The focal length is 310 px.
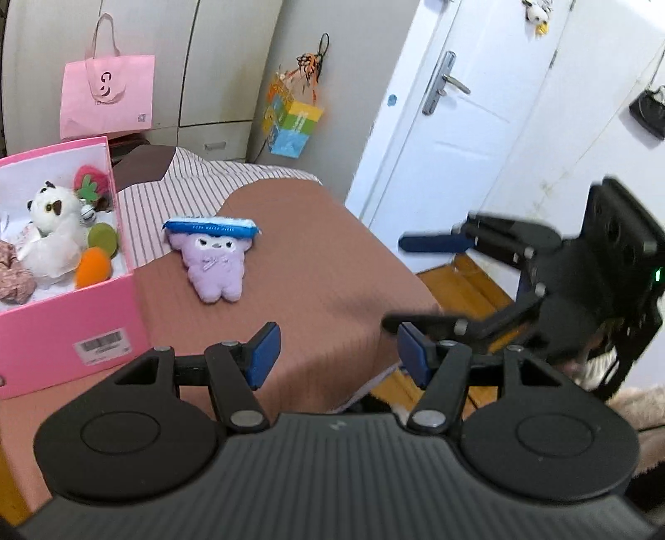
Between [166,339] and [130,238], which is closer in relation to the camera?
[166,339]

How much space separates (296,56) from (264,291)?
98.9 cm

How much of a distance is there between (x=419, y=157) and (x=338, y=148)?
0.283m

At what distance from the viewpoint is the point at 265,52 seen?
103.3 cm

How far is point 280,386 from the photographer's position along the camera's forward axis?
0.923ft

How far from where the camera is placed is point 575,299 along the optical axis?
0.150 metres

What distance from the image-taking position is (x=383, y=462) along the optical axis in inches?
1.79

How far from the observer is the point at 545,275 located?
0.171 meters

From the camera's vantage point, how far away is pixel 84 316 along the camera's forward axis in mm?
166

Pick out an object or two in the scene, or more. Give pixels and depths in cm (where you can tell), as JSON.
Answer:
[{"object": "pink tote bag", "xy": [106, 98], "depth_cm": 64.1}, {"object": "white panda plush", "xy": [53, 232]}, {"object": "purple plush toy", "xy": [216, 266], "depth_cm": 31.2}, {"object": "white door", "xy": [457, 125], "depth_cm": 96.5}, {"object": "pink box", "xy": [71, 328]}, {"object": "wardrobe", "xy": [224, 62], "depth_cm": 95.2}]

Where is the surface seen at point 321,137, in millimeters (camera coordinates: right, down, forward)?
(-45, -381, 949)

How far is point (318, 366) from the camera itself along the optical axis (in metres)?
0.309

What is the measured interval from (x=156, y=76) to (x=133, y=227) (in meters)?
0.805

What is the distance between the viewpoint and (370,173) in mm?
906

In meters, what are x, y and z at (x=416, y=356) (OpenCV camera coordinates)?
(0.031, 0.039, 0.114)

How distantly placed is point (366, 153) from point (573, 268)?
0.744 meters

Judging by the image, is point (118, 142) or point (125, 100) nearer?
point (125, 100)
